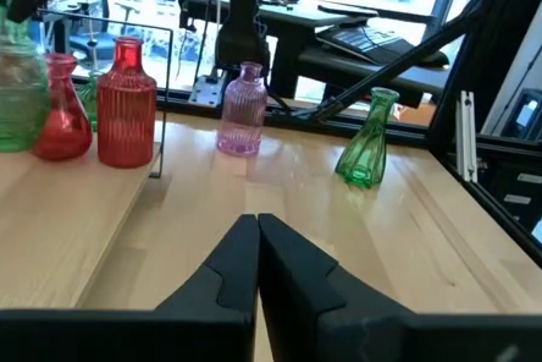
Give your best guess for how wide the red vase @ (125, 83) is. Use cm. About 5.6 cm
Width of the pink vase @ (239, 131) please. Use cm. About 5.8 cm
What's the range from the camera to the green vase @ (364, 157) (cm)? About 53.3 cm
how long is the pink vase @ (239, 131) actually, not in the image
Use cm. About 13.1 cm
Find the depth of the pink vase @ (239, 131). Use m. About 0.561 m
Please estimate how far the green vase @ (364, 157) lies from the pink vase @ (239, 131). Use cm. About 17.3 cm
